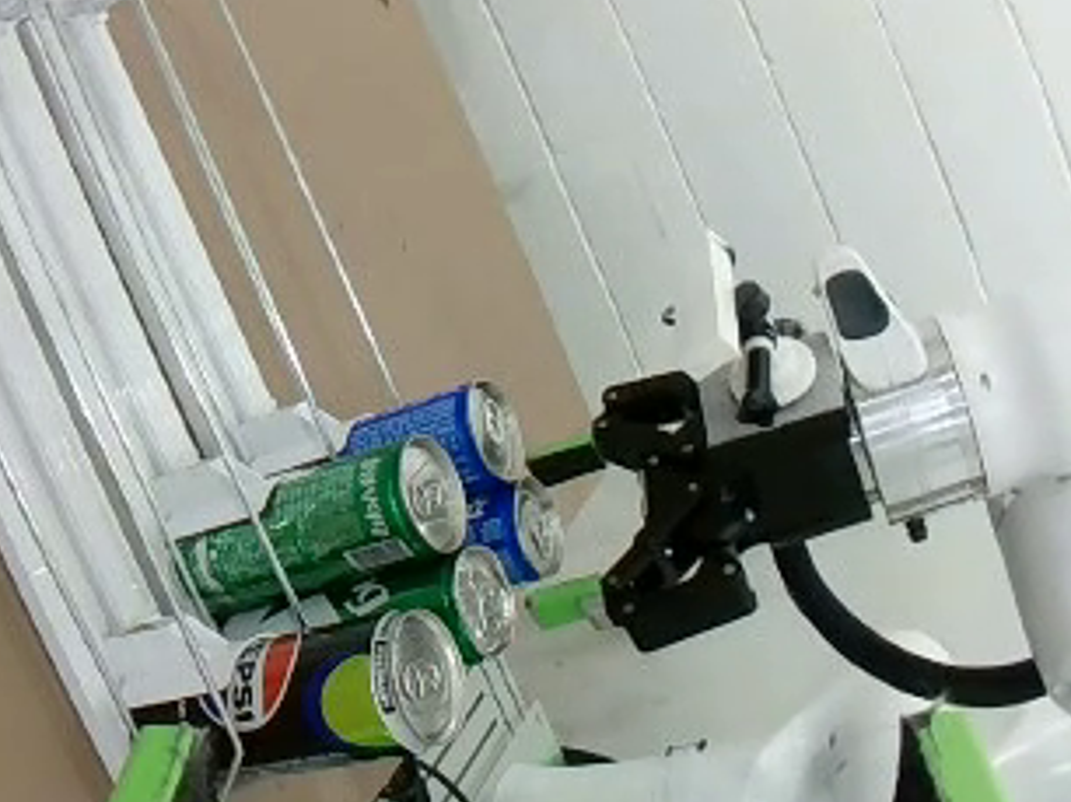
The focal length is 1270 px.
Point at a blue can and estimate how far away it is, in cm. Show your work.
Pixel: (505, 520)
Opposite edges: (505, 490), (530, 584)
Apparent size = √((530 − 505)² + (584 − 490)²) = 97 px
Actual size ≈ 4.8 cm
Depth = focal length × actual size / apparent size = 1270 × 4.8 / 97 = 62.8 cm
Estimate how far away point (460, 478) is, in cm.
58.2
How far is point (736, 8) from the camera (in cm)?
181.9
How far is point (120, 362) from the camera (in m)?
0.59
